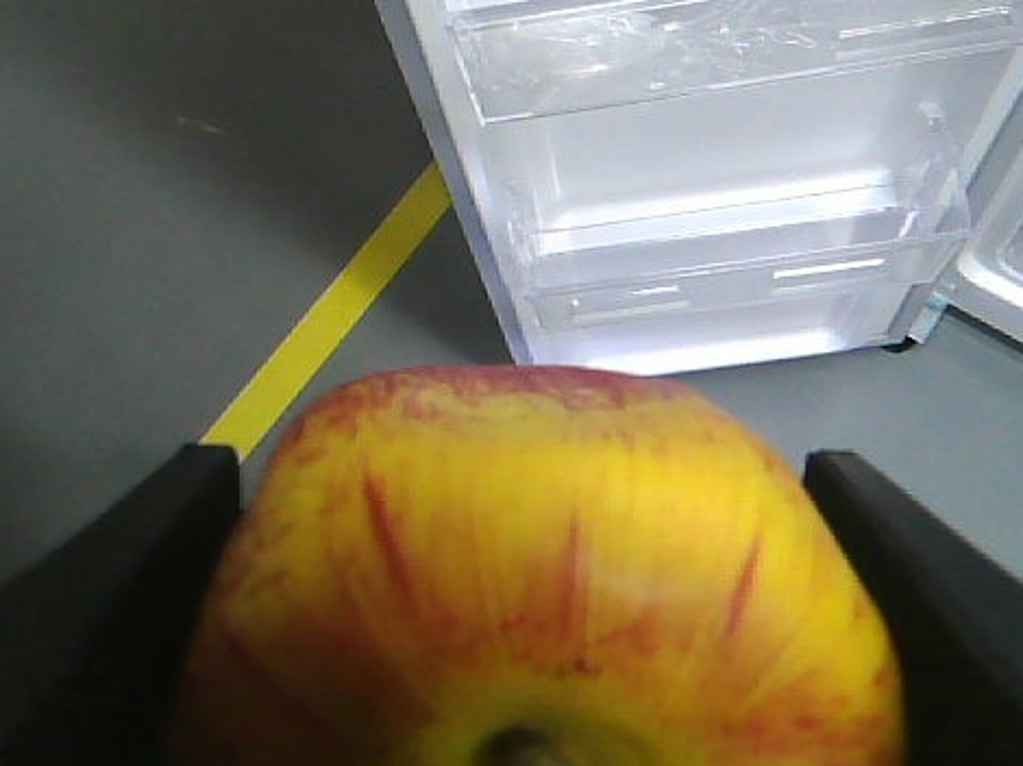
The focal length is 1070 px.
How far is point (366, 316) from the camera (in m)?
1.231
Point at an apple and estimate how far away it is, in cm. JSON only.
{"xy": [521, 590], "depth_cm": 8.4}
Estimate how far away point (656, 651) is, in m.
0.080
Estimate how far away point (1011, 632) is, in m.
0.082
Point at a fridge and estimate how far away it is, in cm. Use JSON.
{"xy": [793, 62], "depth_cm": 48.1}
